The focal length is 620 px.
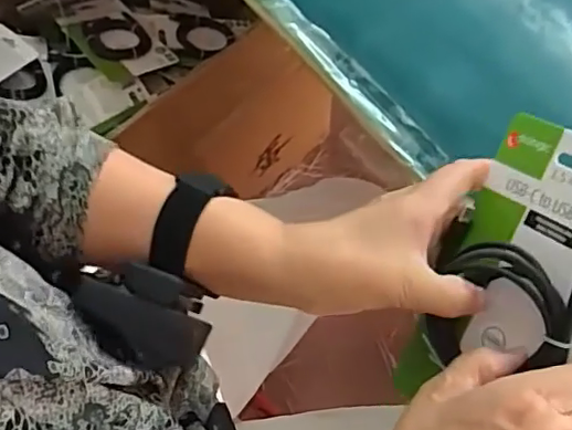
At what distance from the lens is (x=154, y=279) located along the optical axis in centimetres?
32.9

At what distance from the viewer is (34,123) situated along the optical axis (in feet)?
1.11

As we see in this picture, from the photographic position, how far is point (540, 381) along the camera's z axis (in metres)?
0.27

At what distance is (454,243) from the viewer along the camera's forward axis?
35.4 cm

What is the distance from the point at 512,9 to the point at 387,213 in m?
0.21

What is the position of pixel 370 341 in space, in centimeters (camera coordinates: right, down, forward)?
(14.6, 21.8, 103.7)

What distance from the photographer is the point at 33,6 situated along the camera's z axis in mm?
871

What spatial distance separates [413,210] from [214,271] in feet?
0.36

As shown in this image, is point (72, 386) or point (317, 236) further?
point (317, 236)

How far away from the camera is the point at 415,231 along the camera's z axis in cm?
31.8

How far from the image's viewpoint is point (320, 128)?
1183 millimetres

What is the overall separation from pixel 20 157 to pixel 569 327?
0.966ft

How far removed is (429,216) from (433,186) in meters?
0.02

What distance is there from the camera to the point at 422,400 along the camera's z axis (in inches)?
11.56

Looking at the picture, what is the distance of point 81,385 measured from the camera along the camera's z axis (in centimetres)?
27.1

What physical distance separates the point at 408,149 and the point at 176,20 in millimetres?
621

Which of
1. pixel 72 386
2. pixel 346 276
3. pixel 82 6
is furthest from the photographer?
pixel 82 6

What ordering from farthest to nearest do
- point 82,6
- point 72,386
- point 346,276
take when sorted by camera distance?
point 82,6
point 346,276
point 72,386

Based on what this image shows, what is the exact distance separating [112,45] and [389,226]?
676 mm

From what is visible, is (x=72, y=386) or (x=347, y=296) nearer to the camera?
(x=72, y=386)

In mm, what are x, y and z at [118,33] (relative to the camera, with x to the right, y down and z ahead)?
(-226, -241, 889)

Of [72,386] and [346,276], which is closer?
[72,386]

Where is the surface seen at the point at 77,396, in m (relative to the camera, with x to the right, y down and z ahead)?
(-0.093, 0.081, 0.271)
